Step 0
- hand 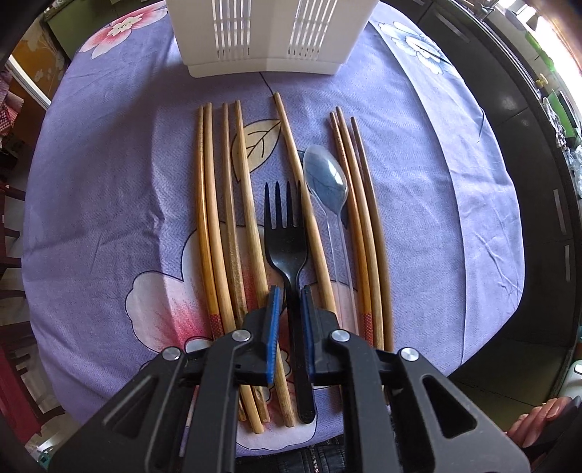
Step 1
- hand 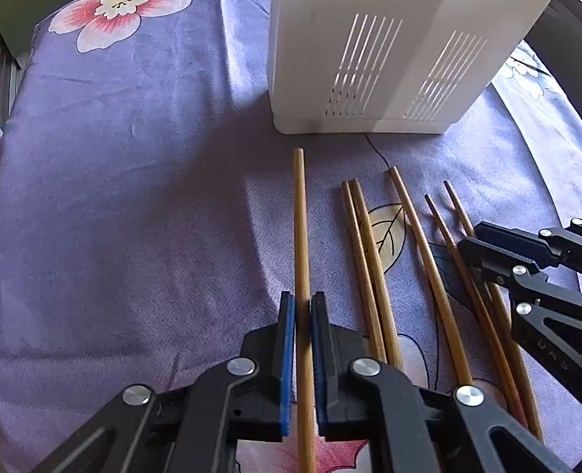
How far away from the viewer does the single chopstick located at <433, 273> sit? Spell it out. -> seven inches
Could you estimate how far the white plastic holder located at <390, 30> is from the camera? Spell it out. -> five inches
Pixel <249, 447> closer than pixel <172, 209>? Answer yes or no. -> yes
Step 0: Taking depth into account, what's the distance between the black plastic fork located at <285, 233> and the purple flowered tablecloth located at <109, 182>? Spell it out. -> five inches
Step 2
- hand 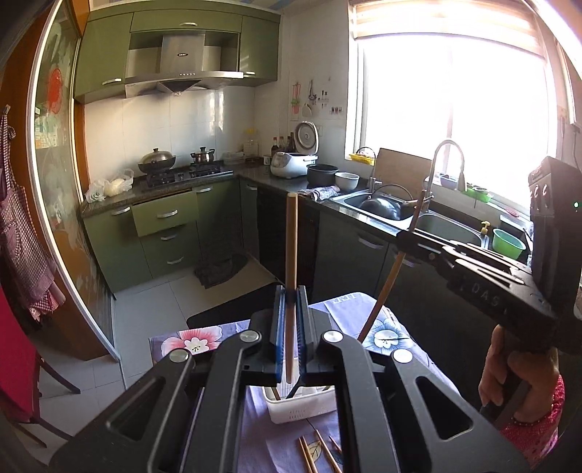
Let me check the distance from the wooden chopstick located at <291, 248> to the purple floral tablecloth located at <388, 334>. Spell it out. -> twenty inches
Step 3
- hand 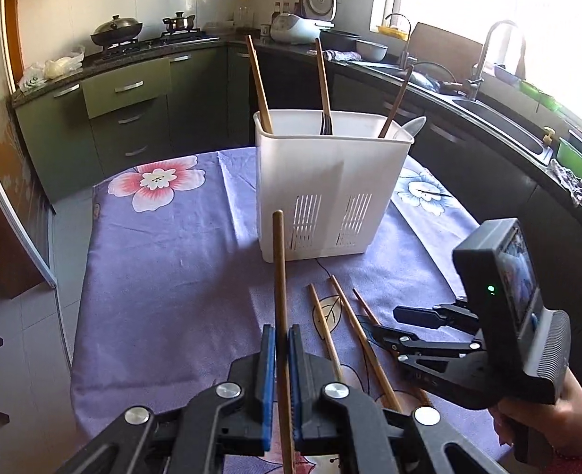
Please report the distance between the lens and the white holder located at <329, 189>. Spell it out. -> eleven inches
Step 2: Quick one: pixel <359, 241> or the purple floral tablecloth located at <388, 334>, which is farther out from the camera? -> pixel <359, 241>
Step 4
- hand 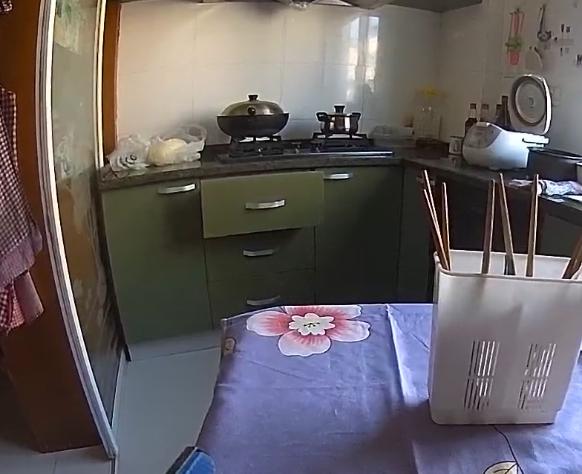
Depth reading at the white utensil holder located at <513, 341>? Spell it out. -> fourteen inches
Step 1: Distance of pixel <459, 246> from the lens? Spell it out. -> seven inches
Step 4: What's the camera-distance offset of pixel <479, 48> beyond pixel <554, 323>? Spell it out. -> seventy inches
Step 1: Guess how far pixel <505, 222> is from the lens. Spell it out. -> eight inches
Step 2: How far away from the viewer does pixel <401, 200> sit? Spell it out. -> forty-five inches
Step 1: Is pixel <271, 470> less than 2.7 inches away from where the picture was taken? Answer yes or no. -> no
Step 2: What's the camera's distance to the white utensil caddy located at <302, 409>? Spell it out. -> eleven inches
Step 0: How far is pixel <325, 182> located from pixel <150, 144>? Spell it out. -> five inches
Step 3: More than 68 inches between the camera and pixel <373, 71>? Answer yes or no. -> no
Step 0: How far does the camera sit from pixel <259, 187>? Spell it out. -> five inches
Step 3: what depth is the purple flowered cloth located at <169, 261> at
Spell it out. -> thirteen inches
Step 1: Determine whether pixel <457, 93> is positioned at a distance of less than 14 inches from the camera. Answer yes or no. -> yes
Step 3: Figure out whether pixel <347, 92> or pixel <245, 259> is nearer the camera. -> pixel <245, 259>
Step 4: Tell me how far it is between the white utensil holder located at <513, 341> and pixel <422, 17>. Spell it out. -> ninety-nine inches
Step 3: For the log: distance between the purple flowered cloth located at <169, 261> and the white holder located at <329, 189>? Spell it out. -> eight inches
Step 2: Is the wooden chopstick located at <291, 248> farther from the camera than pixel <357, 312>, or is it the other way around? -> pixel <357, 312>
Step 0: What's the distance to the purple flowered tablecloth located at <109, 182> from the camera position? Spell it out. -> five inches
